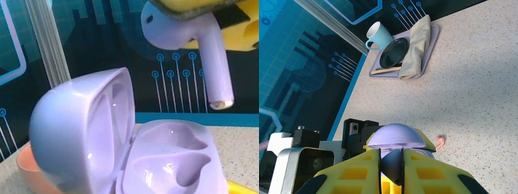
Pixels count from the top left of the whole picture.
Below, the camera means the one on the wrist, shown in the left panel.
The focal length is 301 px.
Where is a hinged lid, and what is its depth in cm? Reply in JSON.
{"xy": [77, 134], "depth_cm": 5.1}
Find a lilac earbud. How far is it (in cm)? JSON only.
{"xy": [186, 34], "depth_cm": 7.0}
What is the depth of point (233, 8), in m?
0.080
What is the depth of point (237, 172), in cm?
46.5
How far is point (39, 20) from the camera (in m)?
0.692
